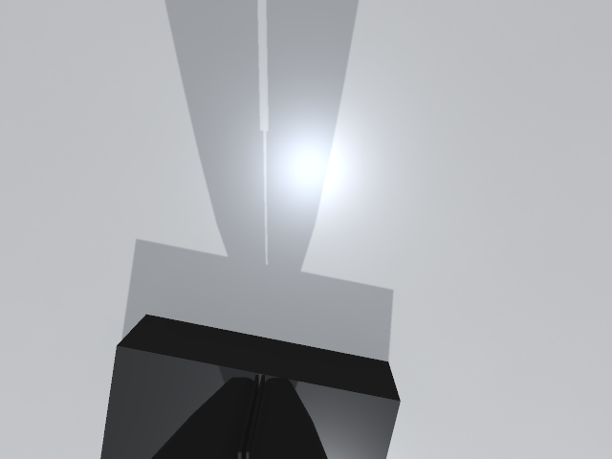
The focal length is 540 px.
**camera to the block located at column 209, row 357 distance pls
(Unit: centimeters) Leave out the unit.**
12.0

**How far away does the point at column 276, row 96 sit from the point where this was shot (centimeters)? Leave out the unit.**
12.6

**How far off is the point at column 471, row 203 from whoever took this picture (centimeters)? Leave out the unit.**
13.0

